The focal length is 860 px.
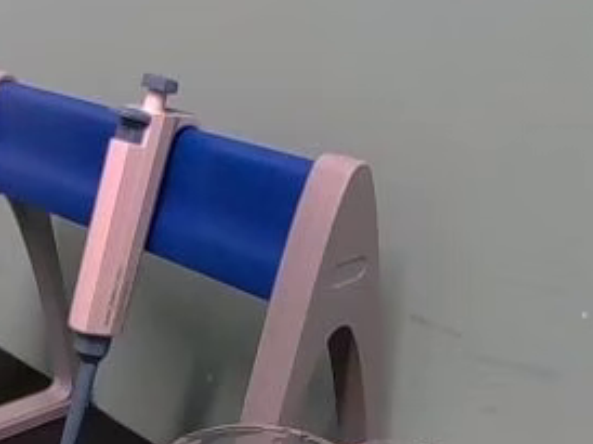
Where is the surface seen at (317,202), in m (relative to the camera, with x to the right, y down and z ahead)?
(0.008, -0.008, 0.385)

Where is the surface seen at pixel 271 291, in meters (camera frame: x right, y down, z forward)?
(-0.012, 0.033, 0.403)

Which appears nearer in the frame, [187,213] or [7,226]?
[187,213]

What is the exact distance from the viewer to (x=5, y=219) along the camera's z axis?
73.8 centimetres

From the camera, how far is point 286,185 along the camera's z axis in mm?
405

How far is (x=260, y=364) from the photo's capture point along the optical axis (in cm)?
39.4

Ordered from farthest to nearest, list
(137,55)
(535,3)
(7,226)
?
(7,226)
(137,55)
(535,3)

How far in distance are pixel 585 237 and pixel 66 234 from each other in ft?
1.324

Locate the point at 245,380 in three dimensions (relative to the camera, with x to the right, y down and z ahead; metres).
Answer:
(-0.035, 0.108, 0.578)

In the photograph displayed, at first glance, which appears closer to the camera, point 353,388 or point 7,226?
point 353,388

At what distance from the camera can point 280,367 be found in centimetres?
38.8

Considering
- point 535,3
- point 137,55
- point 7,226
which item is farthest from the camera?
point 7,226

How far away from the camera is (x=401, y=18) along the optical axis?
46.1 cm

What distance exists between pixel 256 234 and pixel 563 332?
0.159 m

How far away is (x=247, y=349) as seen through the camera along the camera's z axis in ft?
1.876

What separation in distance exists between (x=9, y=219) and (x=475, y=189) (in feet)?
1.469

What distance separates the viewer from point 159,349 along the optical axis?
629 mm

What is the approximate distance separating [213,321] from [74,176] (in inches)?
6.13

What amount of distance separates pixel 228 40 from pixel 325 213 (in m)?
0.198

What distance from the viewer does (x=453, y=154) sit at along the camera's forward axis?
1.490ft

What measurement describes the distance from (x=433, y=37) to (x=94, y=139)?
0.632ft

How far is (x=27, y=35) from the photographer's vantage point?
671mm

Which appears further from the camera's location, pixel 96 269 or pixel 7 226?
pixel 7 226
